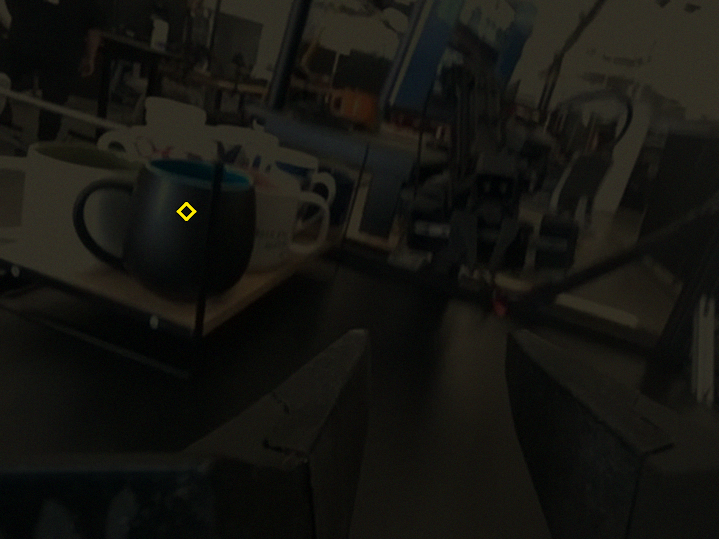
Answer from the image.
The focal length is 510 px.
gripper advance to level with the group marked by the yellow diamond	0.27 meters
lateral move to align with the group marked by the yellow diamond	0.16 meters to the left
